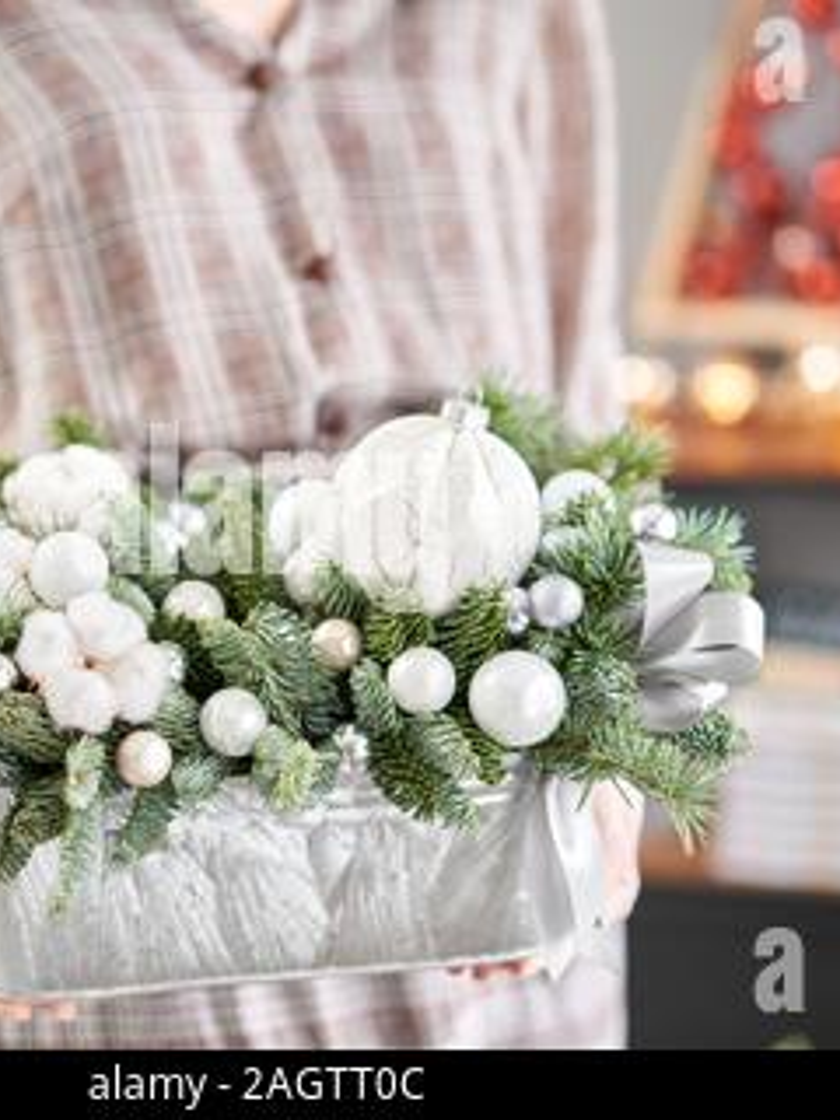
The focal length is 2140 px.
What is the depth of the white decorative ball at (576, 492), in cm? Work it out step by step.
Endpoints: (542, 511), (609, 487)
True size: about 3.0 cm
Size in pixels = sqrt((609 - 542)^2 + (511 - 487)^2) = 71 px
Depth = focal length * true size / size in pixels = 2140 * 3.0 / 71 = 90.4 cm
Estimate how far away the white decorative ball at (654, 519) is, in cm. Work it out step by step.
Endpoints: (630, 522), (677, 522)
True size: about 2.0 cm
Size in pixels = 677 - 630 = 47 px
Depth = focal length * true size / size in pixels = 2140 * 2.0 / 47 = 91.1 cm
